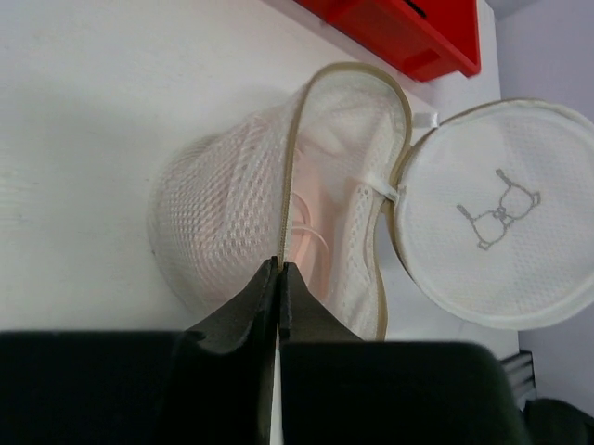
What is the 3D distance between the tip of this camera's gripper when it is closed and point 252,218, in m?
0.029

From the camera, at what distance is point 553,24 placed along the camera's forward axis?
720 millimetres

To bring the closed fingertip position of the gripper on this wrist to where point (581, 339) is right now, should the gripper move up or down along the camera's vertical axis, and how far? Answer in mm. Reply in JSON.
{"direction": "down", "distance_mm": 190}

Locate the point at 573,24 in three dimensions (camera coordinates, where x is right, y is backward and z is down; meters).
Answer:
(0.537, -0.697, -0.388)

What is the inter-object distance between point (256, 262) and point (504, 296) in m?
0.207

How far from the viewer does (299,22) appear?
0.367 metres

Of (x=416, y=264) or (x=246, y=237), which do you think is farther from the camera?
(x=416, y=264)

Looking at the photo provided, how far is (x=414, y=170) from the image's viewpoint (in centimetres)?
25.7

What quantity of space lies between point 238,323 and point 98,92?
0.729 ft

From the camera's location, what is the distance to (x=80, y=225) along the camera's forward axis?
22.4 cm

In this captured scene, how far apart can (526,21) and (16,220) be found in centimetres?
95.2

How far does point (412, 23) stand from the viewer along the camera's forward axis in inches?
14.33

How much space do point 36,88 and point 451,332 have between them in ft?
1.756

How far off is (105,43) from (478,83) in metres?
0.642

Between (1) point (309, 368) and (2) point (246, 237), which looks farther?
(2) point (246, 237)

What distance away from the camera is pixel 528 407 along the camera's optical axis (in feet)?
1.479

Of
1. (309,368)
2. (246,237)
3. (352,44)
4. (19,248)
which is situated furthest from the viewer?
(352,44)

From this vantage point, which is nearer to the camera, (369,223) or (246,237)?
(246,237)

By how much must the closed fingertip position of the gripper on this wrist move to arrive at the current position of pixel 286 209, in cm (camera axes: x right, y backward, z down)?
(0.2, -1.0, -2.4)

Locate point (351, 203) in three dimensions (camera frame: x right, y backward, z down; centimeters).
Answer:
(3.6, -23.5, -1.4)

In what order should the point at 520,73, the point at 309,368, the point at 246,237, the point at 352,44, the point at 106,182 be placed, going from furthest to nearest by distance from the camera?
the point at 520,73 → the point at 352,44 → the point at 106,182 → the point at 246,237 → the point at 309,368

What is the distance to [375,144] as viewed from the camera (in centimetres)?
23.6

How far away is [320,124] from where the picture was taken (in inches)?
9.37

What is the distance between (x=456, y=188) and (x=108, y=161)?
244mm

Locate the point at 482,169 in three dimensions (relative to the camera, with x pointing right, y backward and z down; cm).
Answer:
(13.7, -26.5, -4.1)

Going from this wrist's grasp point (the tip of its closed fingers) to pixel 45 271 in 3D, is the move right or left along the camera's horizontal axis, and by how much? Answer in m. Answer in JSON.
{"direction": "left", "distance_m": 0.140}

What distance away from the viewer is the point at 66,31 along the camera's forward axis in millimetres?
228
